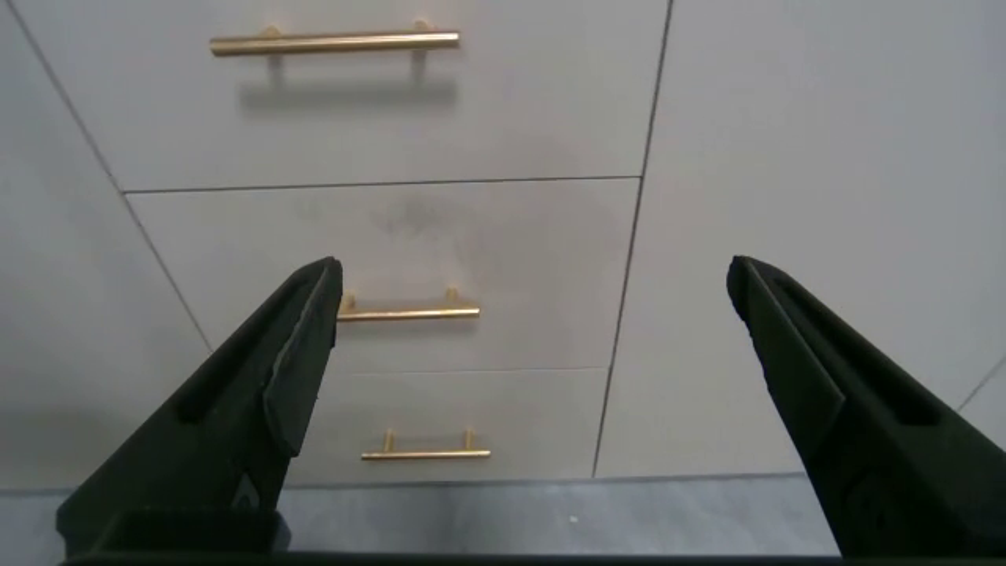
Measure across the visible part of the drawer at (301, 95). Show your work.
True size ≈ 40.2 cm
Endpoints: (69, 95), (651, 95)
Size in the image = 651 - 69 = 582 px
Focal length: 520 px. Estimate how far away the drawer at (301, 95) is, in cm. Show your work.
Depth = focal length × true size / size in the image = 520 × 40.2 / 582 = 35.9 cm
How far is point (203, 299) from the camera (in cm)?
48.3
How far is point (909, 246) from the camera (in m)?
0.48
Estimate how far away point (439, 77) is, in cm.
35.7
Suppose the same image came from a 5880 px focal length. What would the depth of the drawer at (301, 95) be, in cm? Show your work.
Depth = focal length × true size / size in the image = 5880 × 40.2 / 582 = 406.1 cm
